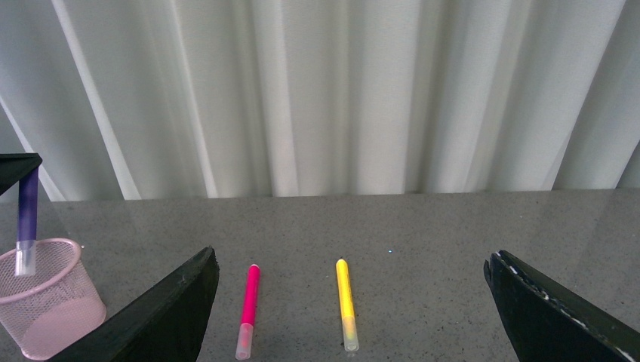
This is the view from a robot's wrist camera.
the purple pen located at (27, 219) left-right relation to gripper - Left.
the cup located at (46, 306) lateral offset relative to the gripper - Left 226 millimetres.
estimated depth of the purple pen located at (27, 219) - 367 millimetres.
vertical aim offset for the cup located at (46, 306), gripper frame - Down 218 millimetres.
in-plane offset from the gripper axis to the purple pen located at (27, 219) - Left 219 millimetres / down 137 millimetres.
